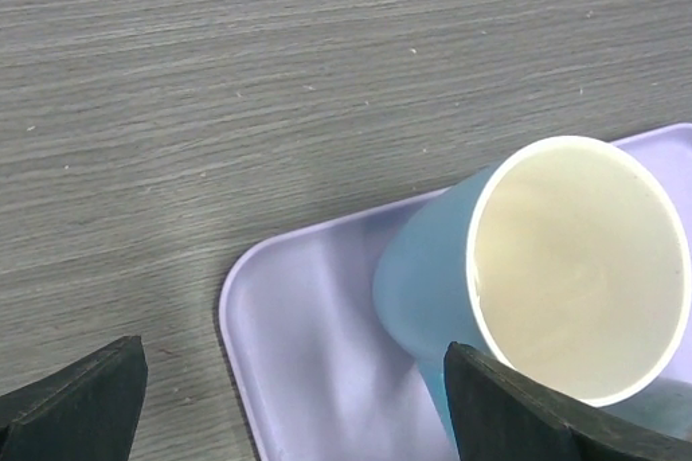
left/right distance from the fingertips to the lavender tray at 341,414
Round it.
=> right 2 centimeters
Looking at this frame, how far are the fingertips from the light blue cup at 598,190? Round it.
=> 12 centimeters
From the tips of the fingers, how far forward along the approach axis is the lavender tray? Round it.
=> 3 centimeters
